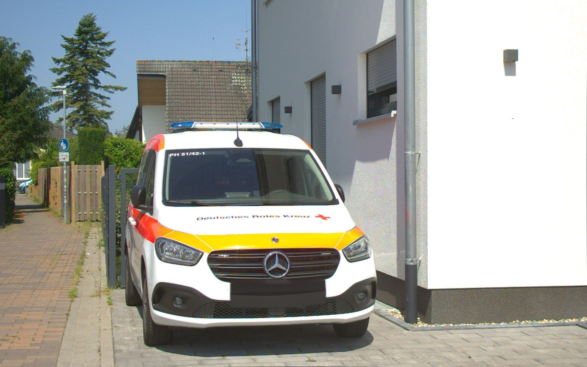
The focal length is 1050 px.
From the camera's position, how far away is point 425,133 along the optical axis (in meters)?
9.46

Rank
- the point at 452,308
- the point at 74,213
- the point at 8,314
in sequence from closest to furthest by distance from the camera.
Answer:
the point at 452,308 → the point at 8,314 → the point at 74,213

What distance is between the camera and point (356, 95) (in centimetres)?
1242

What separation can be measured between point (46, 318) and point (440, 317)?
12.9 ft

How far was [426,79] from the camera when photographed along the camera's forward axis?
944cm

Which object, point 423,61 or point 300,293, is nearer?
point 300,293

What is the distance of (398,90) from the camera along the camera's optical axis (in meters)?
11.0

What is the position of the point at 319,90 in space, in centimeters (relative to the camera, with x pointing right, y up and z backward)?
(41, 132, -1550)

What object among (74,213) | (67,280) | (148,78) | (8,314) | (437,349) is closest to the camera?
(437,349)

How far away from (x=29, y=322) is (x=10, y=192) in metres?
22.0

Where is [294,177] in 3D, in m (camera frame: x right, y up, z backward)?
(0.03, 0.02, -11.08)

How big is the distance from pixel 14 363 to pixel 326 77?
25.1 ft

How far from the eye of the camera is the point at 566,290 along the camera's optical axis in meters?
9.38

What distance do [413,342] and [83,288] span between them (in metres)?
5.78

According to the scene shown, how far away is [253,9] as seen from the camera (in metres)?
20.4

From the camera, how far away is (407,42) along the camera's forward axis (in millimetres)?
10125

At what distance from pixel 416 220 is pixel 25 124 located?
32.8 m

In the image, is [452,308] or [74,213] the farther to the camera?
[74,213]

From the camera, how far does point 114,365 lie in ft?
24.1

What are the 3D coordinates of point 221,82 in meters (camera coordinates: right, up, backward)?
(-3.96, 5.48, -59.28)

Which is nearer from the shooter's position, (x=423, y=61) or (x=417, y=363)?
(x=417, y=363)

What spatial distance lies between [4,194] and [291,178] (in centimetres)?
2058

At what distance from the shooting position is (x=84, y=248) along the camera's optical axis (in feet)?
70.7
